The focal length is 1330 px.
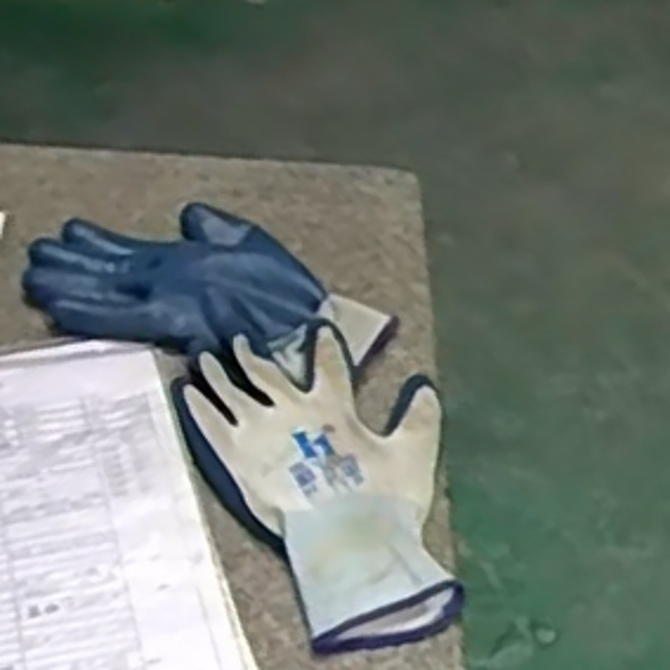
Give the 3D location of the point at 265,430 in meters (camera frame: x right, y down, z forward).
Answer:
(-0.037, 0.051, 0.708)

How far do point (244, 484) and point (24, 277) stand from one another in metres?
0.207

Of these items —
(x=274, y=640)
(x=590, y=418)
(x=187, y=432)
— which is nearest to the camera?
(x=274, y=640)

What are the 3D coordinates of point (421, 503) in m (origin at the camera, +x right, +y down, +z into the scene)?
(0.045, 0.089, 0.693)

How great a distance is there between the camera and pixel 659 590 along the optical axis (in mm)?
1328

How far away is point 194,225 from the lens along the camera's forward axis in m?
0.840

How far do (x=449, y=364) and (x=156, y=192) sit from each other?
2.250ft

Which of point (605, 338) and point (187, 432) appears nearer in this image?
point (187, 432)

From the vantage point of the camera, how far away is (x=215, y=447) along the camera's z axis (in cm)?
69.9

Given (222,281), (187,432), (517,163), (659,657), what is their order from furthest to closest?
1. (517,163)
2. (659,657)
3. (222,281)
4. (187,432)

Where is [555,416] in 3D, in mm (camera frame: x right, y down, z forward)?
(245, 91, 1476)

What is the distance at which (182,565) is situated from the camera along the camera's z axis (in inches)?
25.45

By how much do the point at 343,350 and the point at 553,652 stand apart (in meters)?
0.616

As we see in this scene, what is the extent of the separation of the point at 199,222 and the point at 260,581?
272mm

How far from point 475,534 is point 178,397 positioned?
2.175ft

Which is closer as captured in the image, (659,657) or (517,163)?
(659,657)

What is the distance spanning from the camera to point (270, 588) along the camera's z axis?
650mm

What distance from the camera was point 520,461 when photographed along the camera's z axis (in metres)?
1.416

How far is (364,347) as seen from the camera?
30.54 inches

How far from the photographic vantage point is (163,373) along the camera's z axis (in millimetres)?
750

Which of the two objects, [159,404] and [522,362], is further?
[522,362]

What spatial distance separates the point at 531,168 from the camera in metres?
1.881

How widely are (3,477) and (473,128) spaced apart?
4.399 feet
